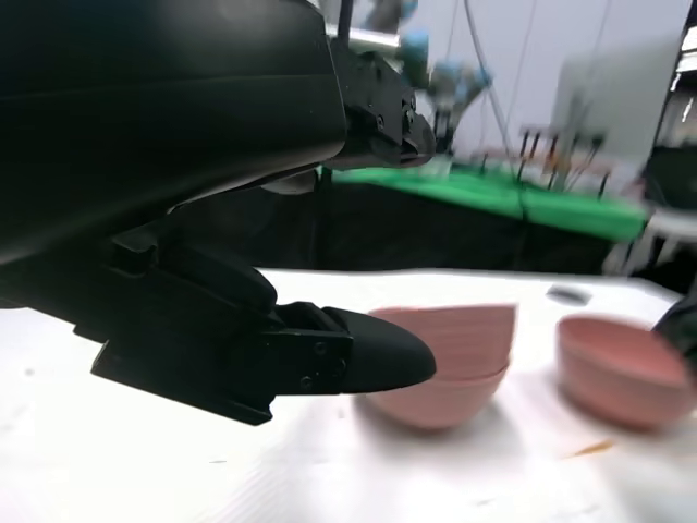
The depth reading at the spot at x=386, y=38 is 129.3 cm.
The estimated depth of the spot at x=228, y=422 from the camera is 29.2 cm.
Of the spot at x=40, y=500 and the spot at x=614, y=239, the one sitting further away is the spot at x=614, y=239.
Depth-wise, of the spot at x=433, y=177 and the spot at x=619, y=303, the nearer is the spot at x=619, y=303.
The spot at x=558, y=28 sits 209.7 cm from the camera.
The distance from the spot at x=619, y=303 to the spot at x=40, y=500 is 71.5 cm.
